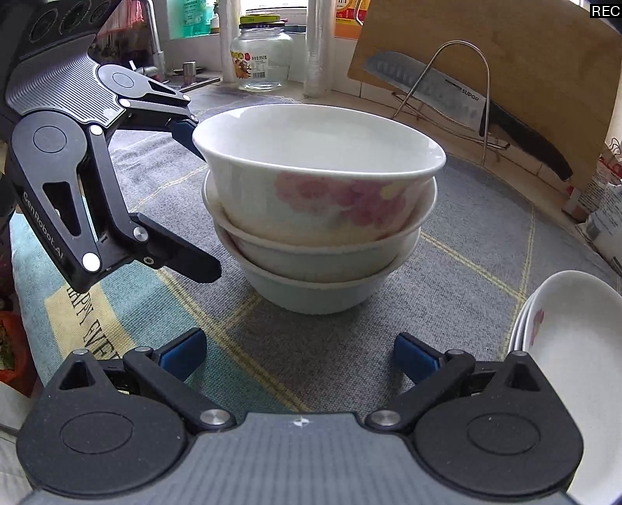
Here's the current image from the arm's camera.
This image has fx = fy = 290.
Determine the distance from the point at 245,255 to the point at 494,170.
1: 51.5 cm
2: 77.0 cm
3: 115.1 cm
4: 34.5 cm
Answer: 4
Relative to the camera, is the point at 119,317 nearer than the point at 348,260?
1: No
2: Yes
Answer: 1
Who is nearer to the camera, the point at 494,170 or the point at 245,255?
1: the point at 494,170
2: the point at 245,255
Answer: 2
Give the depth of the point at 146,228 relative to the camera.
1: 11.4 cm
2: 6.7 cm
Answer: 1
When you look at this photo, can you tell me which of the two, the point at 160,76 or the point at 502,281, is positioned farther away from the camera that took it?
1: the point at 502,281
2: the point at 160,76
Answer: 2
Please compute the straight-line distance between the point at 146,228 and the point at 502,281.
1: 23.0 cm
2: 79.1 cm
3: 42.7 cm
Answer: 1
